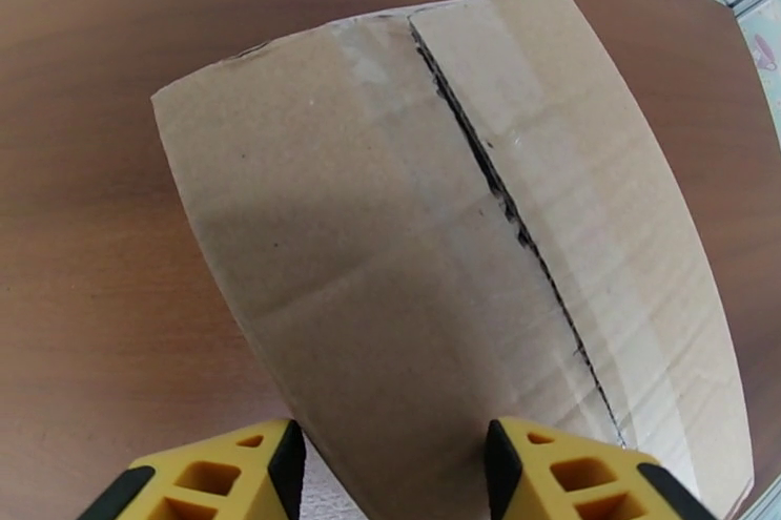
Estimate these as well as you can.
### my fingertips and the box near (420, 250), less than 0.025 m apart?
no

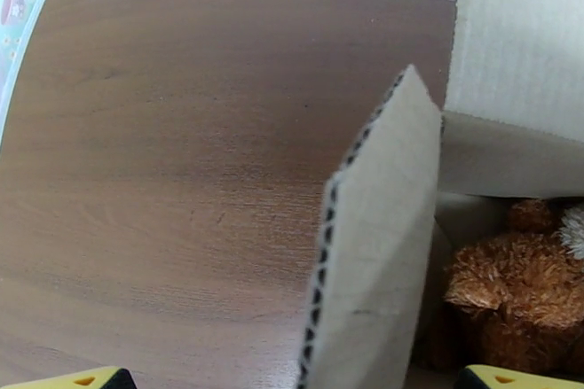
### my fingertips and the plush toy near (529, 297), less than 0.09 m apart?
no

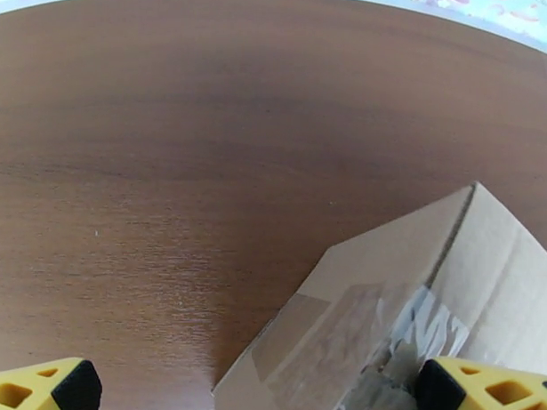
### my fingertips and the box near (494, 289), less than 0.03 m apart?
no

